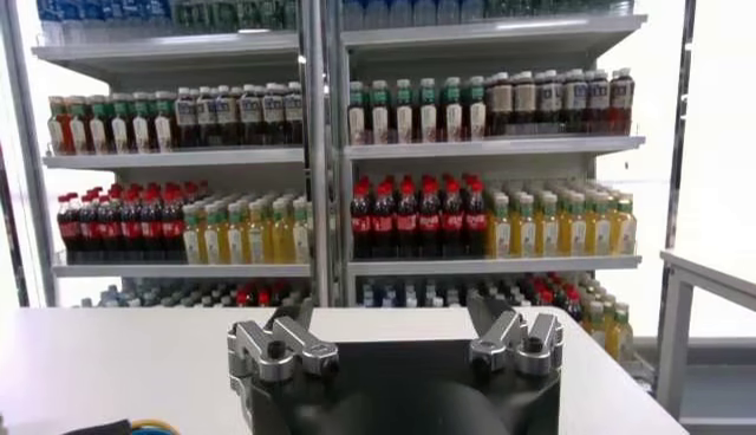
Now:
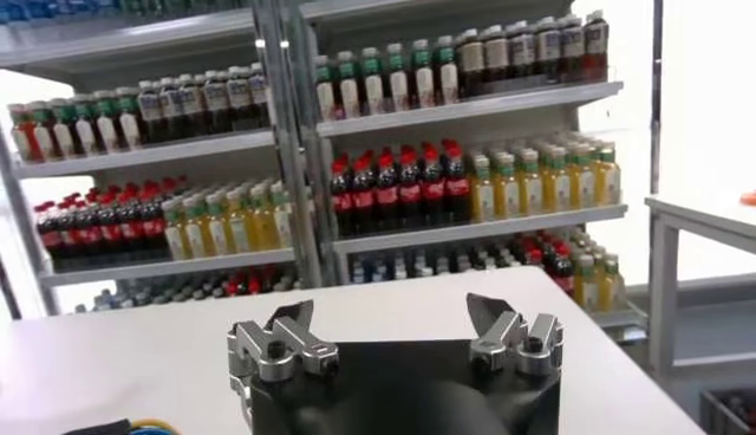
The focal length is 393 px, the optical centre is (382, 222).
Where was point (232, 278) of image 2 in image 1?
[240, 288]
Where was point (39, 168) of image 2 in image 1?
[69, 159]
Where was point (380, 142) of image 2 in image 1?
[403, 170]
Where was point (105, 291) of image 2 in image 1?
[112, 287]
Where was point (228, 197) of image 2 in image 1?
[250, 208]
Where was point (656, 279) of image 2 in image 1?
[667, 331]
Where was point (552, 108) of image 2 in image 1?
[573, 155]
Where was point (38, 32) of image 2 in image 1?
[89, 32]
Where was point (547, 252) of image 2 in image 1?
[557, 295]
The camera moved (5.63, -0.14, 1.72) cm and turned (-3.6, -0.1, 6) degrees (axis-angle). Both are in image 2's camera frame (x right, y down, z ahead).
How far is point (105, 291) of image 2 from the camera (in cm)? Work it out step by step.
Match in image 1: (112, 287)
Lens distortion: small
With the camera's turn undone = (112, 287) rotated by (3.6, 0.1, -6) degrees = (123, 289)
Disparity in x = 123 - 105 = 18 px
Pixels from centre = 123 - 382 = -259 px
Depth = (focal length * move right - pixels from centre * move ahead) / disparity = (393 * 5.63 - (-259) * 1.72) / 18 = (2212.59 - (-445.48)) / 18 = 2658.07 / 18 = 147.7 cm
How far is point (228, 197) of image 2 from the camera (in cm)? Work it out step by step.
Match in image 1: (250, 208)
Lens distortion: small
With the camera's turn undone = (250, 208) rotated by (3.6, 0.1, -6) degrees = (248, 197)
Disparity in x = 248 - 228 = 20 px
Pixels from centre = 248 - 382 = -134 px
Depth = (focal length * move right - pixels from centre * move ahead) / disparity = (393 * 5.63 - (-134) * 1.72) / 20 = (2212.59 - (-230.48)) / 20 = 2443.07 / 20 = 122.2 cm
